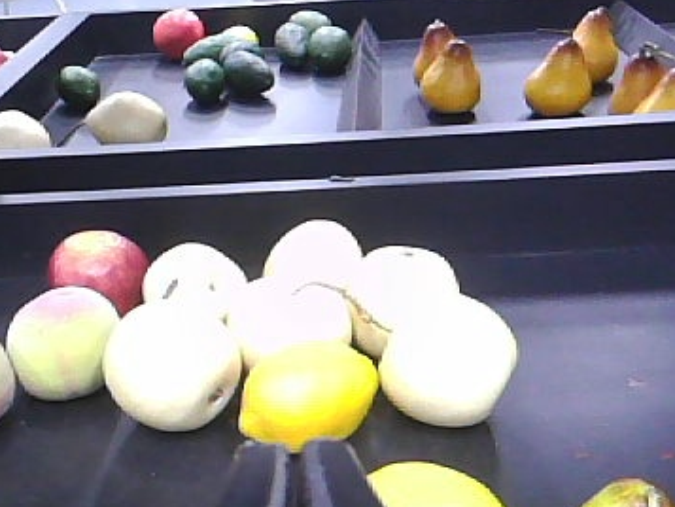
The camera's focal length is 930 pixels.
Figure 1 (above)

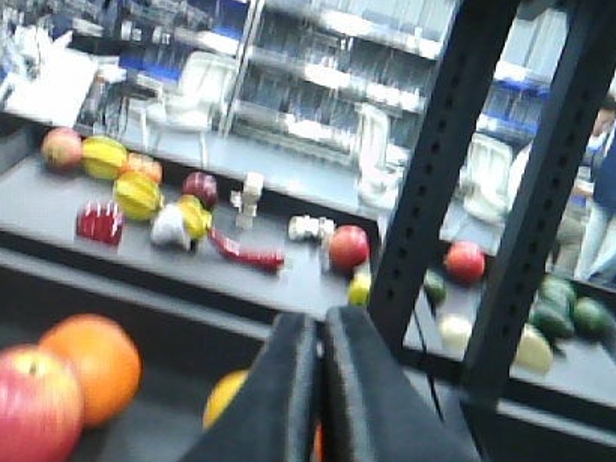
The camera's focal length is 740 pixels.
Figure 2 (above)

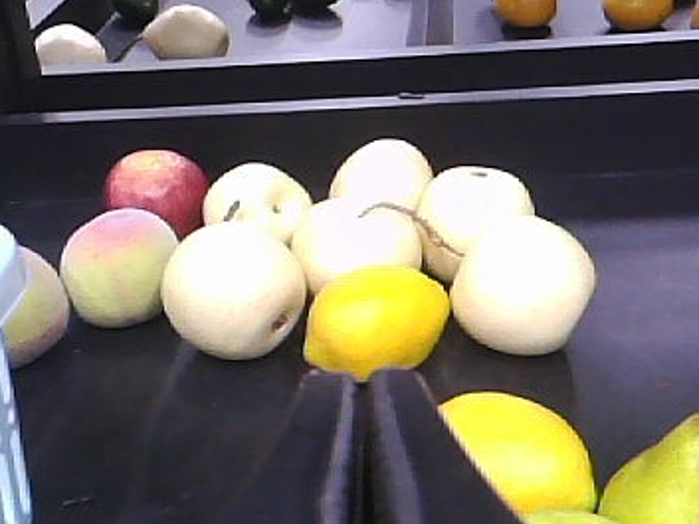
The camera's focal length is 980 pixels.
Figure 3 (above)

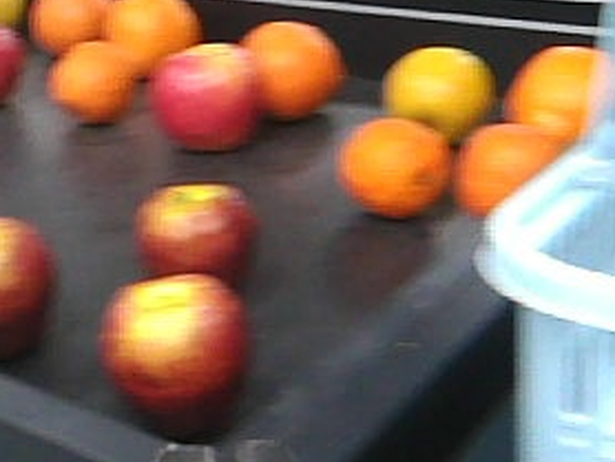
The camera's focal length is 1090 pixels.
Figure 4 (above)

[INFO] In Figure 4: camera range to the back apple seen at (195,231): 65.1 cm
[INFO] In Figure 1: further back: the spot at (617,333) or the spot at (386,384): The spot at (617,333)
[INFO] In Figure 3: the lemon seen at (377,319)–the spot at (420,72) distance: 39.1 cm
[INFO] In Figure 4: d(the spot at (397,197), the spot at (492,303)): 24.3 cm
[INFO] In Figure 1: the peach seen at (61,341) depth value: 60.7 cm
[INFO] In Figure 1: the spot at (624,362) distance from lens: 65.0 cm
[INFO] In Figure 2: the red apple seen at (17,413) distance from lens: 56.0 cm
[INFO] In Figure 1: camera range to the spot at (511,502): 52.2 cm
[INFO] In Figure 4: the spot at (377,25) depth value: 112.1 cm
